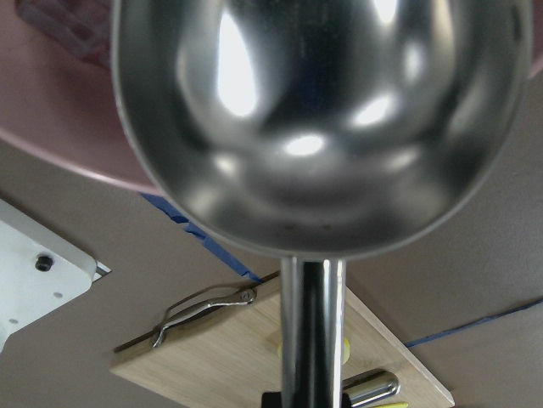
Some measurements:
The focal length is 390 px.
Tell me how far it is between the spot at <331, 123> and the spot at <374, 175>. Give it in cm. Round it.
2 centimetres
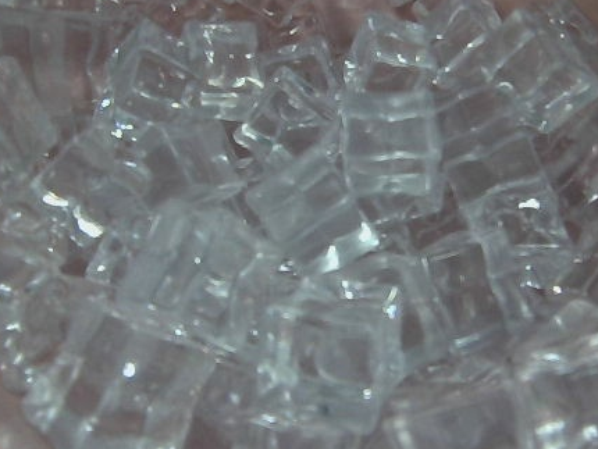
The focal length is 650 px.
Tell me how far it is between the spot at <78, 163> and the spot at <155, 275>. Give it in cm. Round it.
3 centimetres
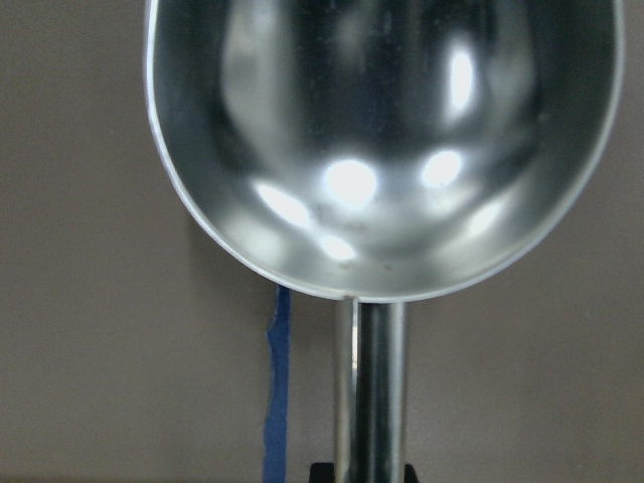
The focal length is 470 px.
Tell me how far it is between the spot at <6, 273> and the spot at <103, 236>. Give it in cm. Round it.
4 centimetres
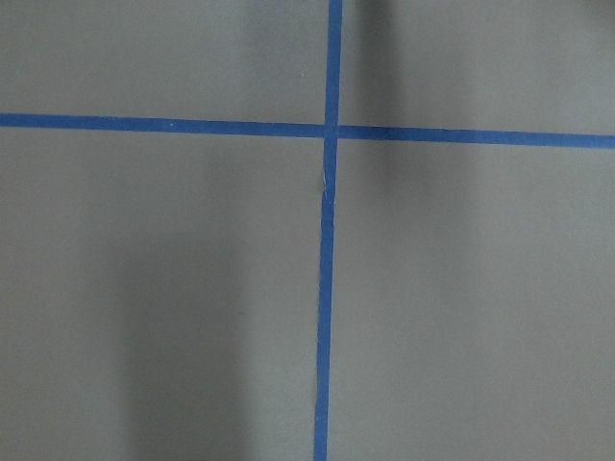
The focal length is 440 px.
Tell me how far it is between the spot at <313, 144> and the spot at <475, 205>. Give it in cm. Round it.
13 centimetres
